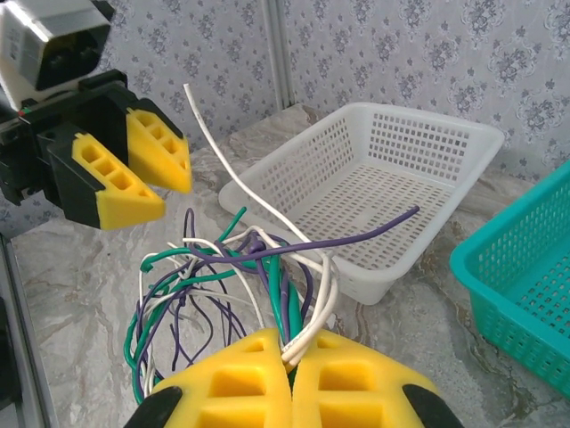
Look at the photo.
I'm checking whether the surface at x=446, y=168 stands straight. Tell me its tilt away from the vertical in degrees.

Around 16 degrees

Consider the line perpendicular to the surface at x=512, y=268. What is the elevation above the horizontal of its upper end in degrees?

Around 13 degrees

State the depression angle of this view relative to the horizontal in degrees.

Around 39 degrees

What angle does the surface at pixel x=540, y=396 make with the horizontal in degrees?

Around 0 degrees

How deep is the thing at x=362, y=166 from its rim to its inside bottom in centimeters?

Around 10 centimeters

